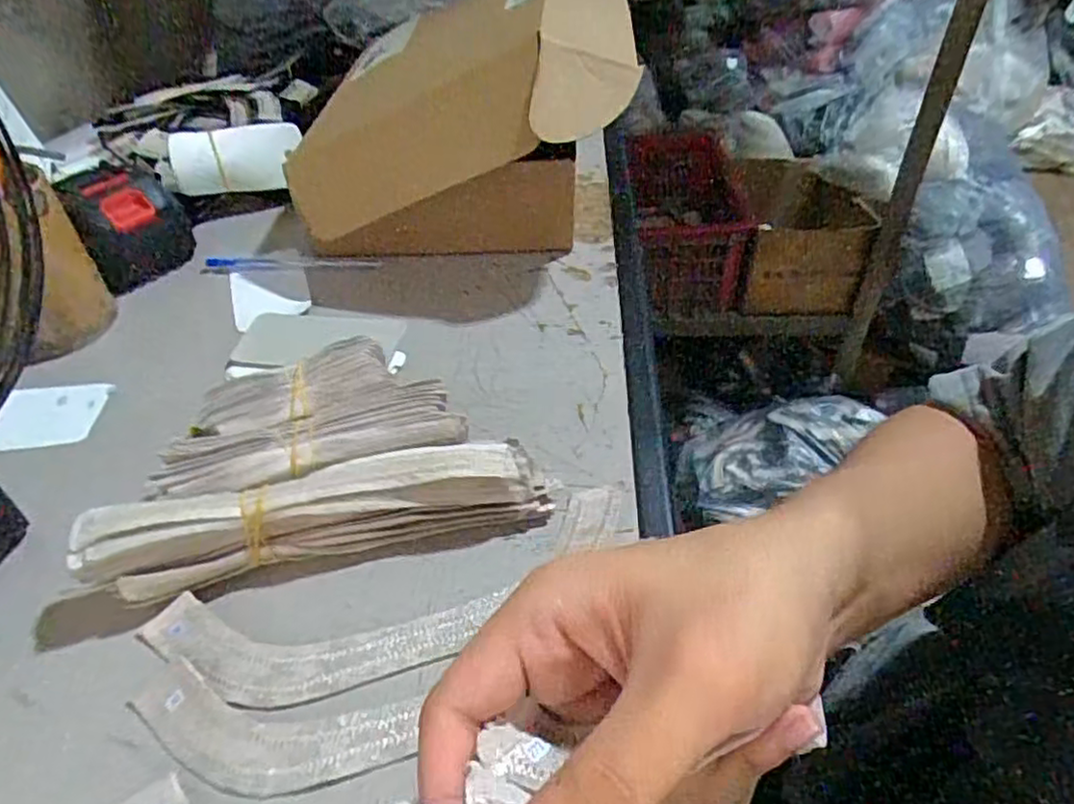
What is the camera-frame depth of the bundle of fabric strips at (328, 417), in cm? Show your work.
Edges: (149, 485), (464, 417)
True span across the view ~ 17.0 cm
Span in the image = sqrt((464 - 149)**2 + (485 - 417)**2) = 322 px
Focal length ~ 680 px
Depth = focal length * true span / span in the image = 680 * 17.0 / 322 = 35.9 cm
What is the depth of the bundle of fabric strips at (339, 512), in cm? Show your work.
Edges: (66, 567), (538, 479)
True span across the view ~ 22.1 cm
Span in the image = sqrt((538 - 66)**2 + (567 - 479)**2) = 480 px
Depth = focal length * true span / span in the image = 680 * 22.1 / 480 = 31.3 cm
